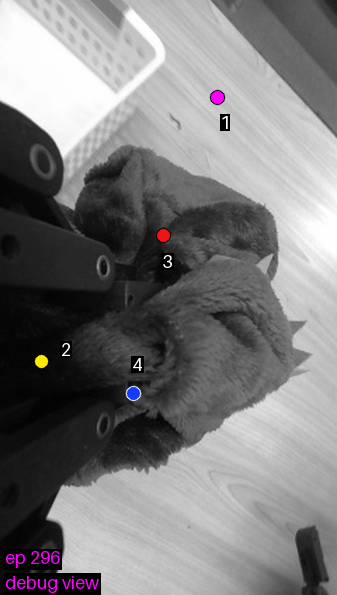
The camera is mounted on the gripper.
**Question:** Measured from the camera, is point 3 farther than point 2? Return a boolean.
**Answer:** true

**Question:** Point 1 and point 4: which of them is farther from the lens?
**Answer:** point 1

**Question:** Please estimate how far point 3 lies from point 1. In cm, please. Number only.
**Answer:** 34.4

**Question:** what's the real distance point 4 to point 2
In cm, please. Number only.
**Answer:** 2.7

